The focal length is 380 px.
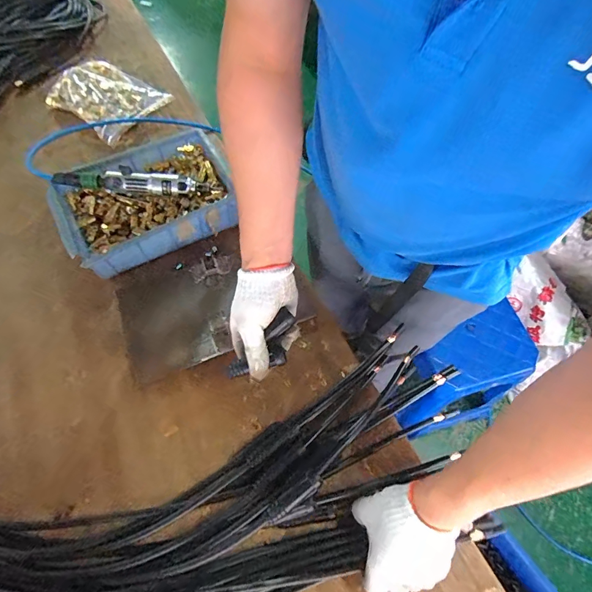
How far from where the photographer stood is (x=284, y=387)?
592 mm

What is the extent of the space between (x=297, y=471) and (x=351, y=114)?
422 millimetres

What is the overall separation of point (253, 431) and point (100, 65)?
0.89 metres

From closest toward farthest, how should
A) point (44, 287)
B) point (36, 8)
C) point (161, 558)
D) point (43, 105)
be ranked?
point (161, 558)
point (44, 287)
point (43, 105)
point (36, 8)

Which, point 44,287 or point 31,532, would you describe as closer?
point 31,532

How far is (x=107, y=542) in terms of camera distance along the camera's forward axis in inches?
18.97

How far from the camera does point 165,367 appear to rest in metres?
0.60

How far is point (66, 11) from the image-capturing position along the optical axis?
1.04 meters

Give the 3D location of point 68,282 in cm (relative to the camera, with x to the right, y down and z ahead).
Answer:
(-40.1, -2.3, 68.3)

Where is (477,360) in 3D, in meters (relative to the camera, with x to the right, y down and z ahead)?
(0.471, 0.168, 0.955)

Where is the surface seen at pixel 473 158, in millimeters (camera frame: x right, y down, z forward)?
(122, -94, 254)

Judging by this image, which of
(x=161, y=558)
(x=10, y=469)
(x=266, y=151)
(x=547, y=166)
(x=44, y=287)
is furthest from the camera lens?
(x=44, y=287)

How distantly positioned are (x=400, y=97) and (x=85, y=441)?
1.933 ft

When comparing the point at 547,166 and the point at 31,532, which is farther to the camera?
the point at 31,532

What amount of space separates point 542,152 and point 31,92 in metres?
1.12

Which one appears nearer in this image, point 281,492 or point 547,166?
point 547,166

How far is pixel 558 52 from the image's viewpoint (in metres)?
0.18

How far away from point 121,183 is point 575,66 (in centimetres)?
66.7

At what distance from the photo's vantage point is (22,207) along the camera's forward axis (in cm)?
74.8

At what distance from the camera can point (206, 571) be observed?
0.46 metres

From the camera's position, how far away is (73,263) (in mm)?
703

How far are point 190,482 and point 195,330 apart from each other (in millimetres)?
226

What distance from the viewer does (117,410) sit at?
573mm
